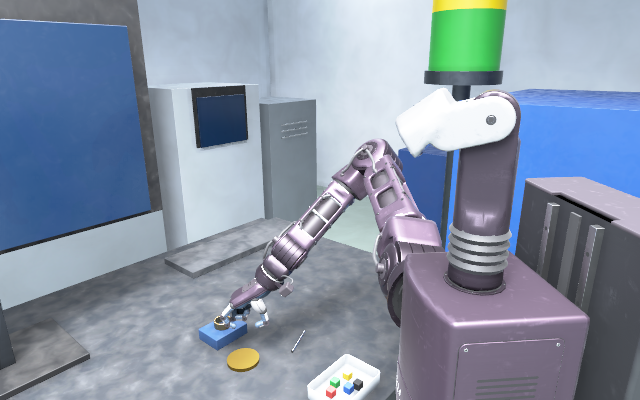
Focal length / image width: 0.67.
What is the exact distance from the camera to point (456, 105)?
432mm

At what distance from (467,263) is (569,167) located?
1.29 metres

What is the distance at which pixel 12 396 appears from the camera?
33.44 inches

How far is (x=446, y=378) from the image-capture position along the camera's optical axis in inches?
17.49

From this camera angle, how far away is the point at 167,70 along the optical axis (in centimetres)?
421.0

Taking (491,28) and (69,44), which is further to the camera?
(491,28)

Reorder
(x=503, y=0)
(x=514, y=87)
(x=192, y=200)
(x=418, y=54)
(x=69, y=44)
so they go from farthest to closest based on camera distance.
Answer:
(x=418, y=54), (x=514, y=87), (x=192, y=200), (x=503, y=0), (x=69, y=44)

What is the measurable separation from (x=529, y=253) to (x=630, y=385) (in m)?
0.20

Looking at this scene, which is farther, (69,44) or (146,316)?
(146,316)

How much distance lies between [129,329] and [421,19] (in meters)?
3.66

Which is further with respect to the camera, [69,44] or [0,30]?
[69,44]

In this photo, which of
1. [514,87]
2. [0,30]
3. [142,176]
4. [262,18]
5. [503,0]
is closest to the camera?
[0,30]

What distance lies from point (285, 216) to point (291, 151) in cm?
54.9

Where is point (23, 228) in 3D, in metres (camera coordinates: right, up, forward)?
(-0.600, -0.058, 0.876)

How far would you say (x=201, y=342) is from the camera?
3.312ft

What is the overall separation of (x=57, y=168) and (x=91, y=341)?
41.4 centimetres

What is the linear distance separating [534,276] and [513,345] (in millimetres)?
117

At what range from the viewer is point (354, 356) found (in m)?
0.96

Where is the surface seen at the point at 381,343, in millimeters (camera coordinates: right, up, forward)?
(142, -332, 1002)

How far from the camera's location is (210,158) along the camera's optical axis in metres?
2.92

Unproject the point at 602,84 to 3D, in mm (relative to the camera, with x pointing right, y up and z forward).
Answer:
(2030, 830, 3110)

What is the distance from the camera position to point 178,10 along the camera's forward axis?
417.9 centimetres

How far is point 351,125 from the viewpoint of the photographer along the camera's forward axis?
4625mm
